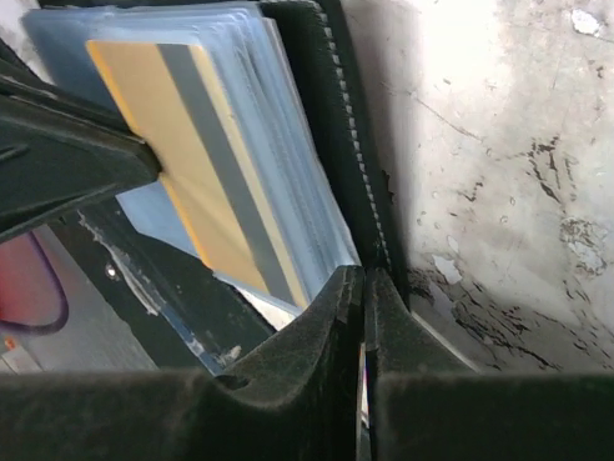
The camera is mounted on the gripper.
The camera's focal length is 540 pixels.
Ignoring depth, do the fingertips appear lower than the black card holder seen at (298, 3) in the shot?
yes
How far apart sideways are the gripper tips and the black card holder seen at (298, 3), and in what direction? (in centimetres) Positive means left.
1.3
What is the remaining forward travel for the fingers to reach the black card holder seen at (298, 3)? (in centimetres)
2.3
